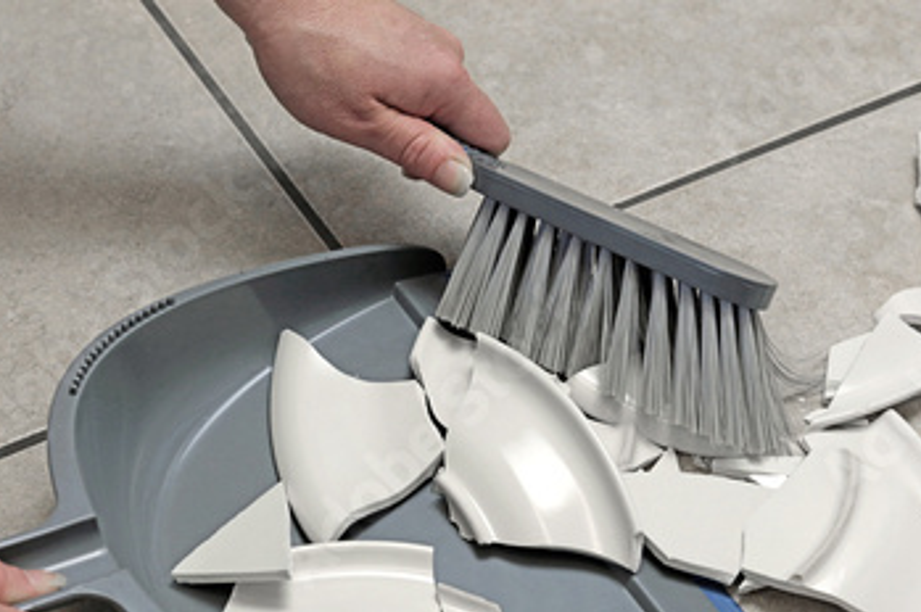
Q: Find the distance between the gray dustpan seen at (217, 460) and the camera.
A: 29.6 in.
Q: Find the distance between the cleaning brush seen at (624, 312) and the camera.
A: 29.4 in.
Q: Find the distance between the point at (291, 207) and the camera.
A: 33.6 in.
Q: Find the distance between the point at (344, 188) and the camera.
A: 33.8 in.
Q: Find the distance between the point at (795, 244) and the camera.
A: 33.3 in.
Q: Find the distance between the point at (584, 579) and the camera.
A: 28.6 in.
